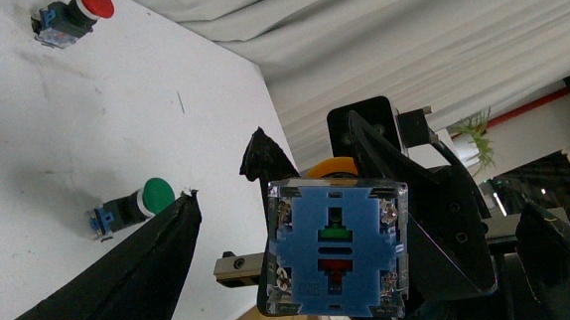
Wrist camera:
**Question:** What side-to-side motion aligns the claw with the red-capped button seen at 95,0? Use a full sentence.
**Answer:** The left/right displacement of the red-capped button seen at 95,0 relative to the tool tip is 0.234 m left.

**Question:** If the gripper moves 0.3 m in the direction it points, is it still short of the green button seen at 157,196, or not?
**Answer:** no

**Question:** Determine if the end effector, advanced 0.7 m along its pointing direction, would still be short of the red-capped button seen at 95,0.
**Answer:** no

**Question:** To get my fingers lined up with the green button seen at 157,196, which way and how far do I move sideways? Use a full sentence.
**Answer:** The sideways correction needed to align the end effector with the green button seen at 157,196 is 0.158 m left.

